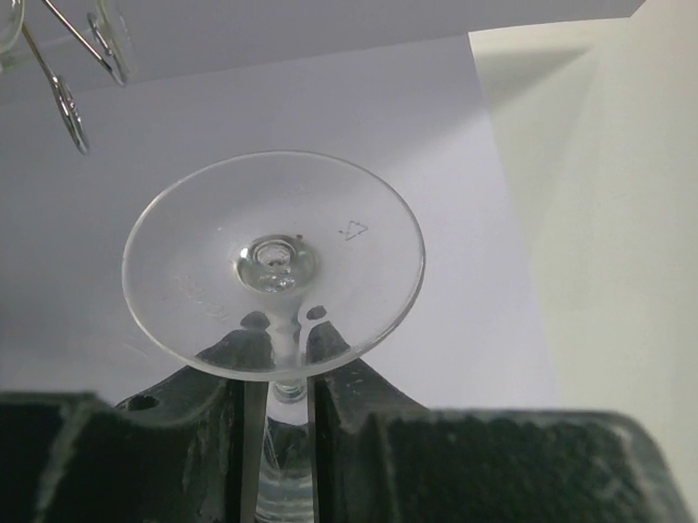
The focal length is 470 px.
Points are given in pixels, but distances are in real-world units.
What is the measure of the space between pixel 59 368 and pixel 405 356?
1.723 feet

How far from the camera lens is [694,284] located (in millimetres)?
896

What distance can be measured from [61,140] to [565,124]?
0.919 m

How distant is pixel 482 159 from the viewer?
84.1cm

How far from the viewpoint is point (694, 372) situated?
0.862 metres

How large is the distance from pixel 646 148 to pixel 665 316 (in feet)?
1.051

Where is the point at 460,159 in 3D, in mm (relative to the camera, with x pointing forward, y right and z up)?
(835, 191, 176)

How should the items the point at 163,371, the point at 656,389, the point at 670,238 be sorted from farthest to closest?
the point at 670,238
the point at 656,389
the point at 163,371

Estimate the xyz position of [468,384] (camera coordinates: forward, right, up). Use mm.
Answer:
(747, 183, -190)

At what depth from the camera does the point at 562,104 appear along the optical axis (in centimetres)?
94.7

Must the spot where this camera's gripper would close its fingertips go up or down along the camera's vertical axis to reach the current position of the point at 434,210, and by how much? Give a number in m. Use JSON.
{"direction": "up", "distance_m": 0.103}

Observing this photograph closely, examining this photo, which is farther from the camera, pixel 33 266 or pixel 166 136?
pixel 166 136

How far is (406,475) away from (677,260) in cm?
105.2

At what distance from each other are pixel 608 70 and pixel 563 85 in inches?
3.97

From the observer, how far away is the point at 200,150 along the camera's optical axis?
30.60 inches

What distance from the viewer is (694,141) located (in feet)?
3.139

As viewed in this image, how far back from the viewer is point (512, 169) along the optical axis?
0.900m

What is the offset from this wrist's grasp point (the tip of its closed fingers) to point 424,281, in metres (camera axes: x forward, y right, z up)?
(0.626, 0.140, -0.014)

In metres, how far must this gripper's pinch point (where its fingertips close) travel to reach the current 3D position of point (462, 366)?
0.652

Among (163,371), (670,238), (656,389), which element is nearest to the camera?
(163,371)

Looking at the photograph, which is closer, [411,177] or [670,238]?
[411,177]

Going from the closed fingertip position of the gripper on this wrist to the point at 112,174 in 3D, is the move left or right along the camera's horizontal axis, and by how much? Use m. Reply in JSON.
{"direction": "left", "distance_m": 0.373}

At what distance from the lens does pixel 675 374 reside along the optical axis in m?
0.858

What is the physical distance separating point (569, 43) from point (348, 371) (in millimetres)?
1089

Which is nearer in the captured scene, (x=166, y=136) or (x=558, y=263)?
(x=166, y=136)

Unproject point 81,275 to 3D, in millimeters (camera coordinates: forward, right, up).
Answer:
(703, -421, -21)

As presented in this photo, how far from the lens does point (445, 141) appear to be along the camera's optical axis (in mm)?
839
